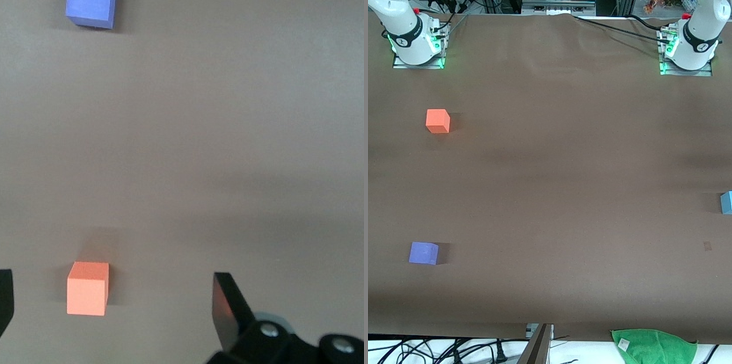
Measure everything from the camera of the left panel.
<question>How do I reposition the tool tip sideways and up or down so it's aimed at the orange block located at column 87, row 287, in cm?</question>
<answer>6.6 to the left / 19.0 down</answer>
<question>Estimate how much forward motion is left before the fingertips draw even with the orange block located at column 87, row 287. In cm, please.</question>
<answer>34.7</answer>
